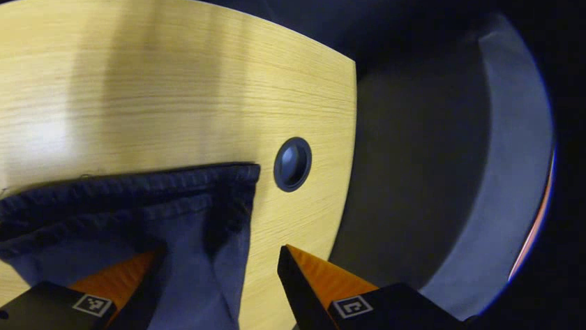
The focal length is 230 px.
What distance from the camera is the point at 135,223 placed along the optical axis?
115 millimetres

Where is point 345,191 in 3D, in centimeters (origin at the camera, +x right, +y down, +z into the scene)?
(9.2, 5.1, 37.6)

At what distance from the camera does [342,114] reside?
12.14 inches

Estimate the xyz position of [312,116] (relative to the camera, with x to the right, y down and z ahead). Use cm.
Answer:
(2.5, -6.4, 25.5)

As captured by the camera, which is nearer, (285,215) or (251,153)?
(251,153)

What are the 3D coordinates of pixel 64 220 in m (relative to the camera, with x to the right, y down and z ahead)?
(-0.127, 0.039, 0.073)

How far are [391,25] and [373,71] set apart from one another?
4.22 inches

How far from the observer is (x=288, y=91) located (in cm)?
21.6

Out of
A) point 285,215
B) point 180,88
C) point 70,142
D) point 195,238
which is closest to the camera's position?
point 70,142

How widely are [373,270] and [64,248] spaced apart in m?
0.440

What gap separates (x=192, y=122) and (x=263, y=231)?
0.509ft

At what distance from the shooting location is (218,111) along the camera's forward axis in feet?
0.521

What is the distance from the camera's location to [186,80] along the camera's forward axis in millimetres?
132

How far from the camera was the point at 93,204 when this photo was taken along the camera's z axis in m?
0.091

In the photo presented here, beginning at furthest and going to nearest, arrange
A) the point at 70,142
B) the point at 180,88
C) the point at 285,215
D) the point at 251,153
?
the point at 285,215
the point at 251,153
the point at 180,88
the point at 70,142

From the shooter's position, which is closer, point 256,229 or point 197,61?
point 197,61

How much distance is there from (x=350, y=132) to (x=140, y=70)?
0.300 m

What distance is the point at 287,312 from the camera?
1.250 ft

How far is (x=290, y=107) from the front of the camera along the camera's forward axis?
22.2cm

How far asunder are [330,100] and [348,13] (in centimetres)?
23.0

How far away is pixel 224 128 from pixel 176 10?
4.57 inches

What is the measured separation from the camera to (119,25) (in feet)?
0.271

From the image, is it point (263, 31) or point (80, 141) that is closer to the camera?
point (80, 141)
